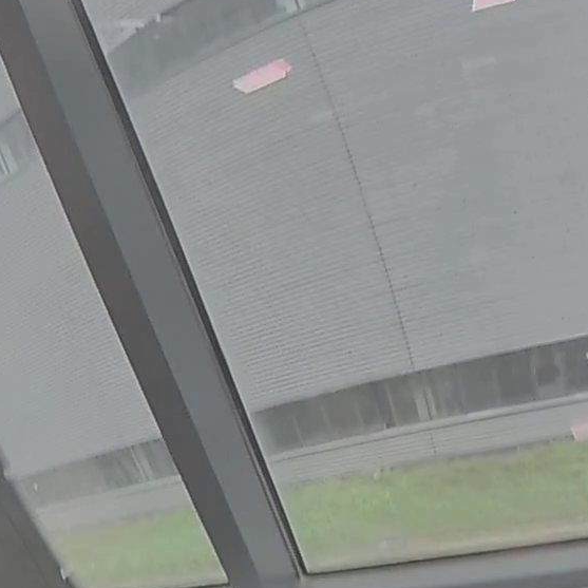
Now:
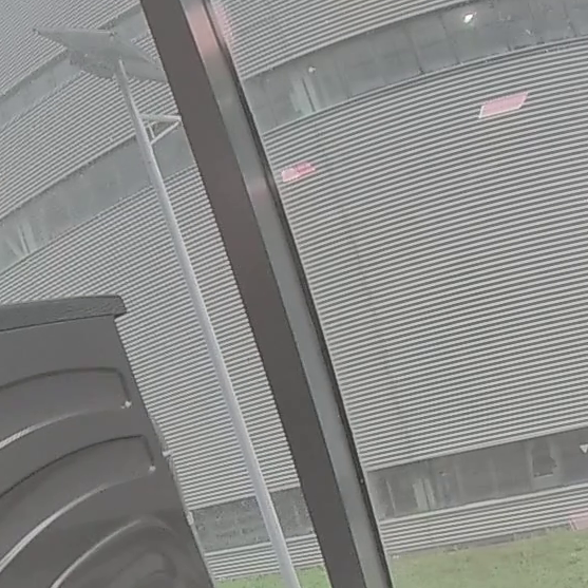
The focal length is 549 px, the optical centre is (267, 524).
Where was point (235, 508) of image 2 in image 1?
[127, 446]
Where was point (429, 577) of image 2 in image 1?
[327, 513]
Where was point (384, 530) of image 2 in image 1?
[276, 464]
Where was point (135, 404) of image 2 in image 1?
out of view
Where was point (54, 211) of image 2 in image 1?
out of view
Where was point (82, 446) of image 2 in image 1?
out of view
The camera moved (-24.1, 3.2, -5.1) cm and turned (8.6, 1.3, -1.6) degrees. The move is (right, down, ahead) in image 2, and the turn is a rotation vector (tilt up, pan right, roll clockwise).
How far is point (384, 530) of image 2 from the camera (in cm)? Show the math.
Match in image 1: (276, 464)
Lens distortion: small
Corrected for the turn = (276, 464) rotated by (-8.6, -1.3, 1.6) degrees = (264, 547)
Shift in x = 264 − 384 = -120 px
Pixels from centre = 264 − 267 = -3 px
Depth = (focal length × move right − pixels from centre × move ahead) ÷ shift = (549 × (-24.1) − (-3) × (-5.1)) ÷ (-120) = (-13230.9 − 15.3) ÷ (-120) = -13246.2 ÷ (-120) = 110.4 cm
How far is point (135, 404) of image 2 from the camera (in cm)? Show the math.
Match in image 1: out of view, so can't triangulate
Estimated depth ≈ 64.5 cm
